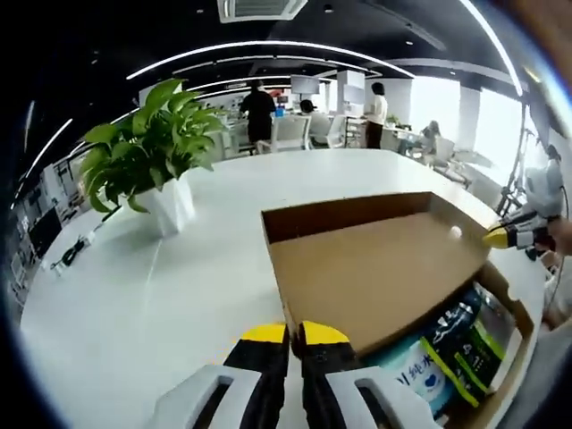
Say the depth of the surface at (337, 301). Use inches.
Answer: It's roughly 6.3 inches from the lens.
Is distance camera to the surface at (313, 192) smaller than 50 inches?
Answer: yes
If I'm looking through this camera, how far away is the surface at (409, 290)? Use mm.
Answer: Estimated at 161 millimetres.
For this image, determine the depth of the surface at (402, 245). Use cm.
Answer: I'd estimate 21.4 centimetres.
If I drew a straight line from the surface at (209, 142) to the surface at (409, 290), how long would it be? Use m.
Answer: Roughly 0.441 metres.
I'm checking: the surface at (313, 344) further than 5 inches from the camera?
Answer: no
